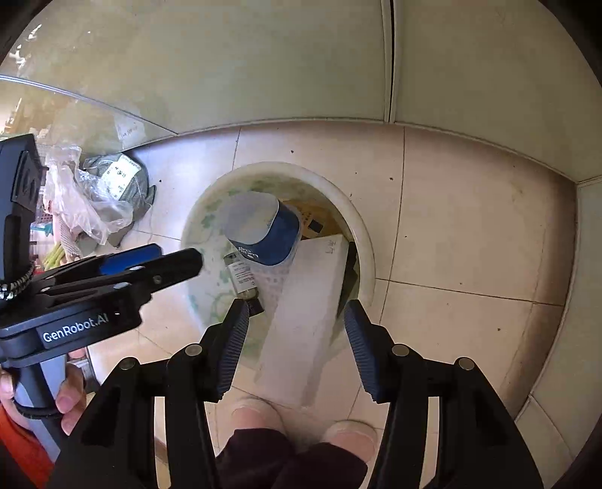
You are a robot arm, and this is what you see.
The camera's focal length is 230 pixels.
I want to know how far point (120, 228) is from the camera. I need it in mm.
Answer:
385 millimetres
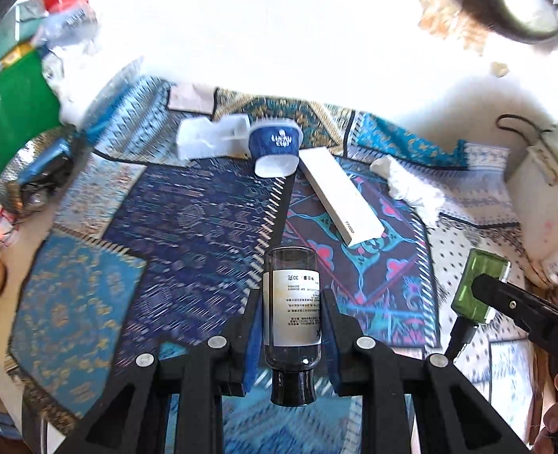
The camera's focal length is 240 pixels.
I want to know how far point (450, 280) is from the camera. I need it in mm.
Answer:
254 millimetres
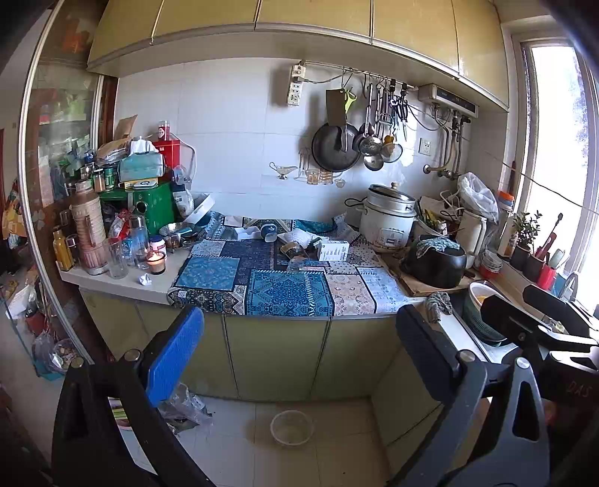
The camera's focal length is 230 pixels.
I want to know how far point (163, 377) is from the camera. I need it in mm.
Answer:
68 millimetres
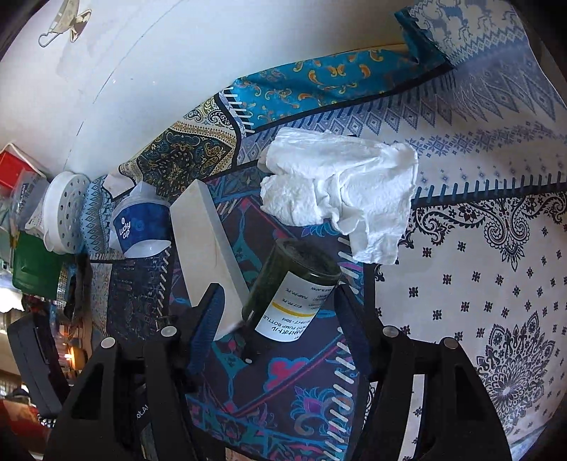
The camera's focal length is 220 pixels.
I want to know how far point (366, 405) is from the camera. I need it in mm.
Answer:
98 millimetres
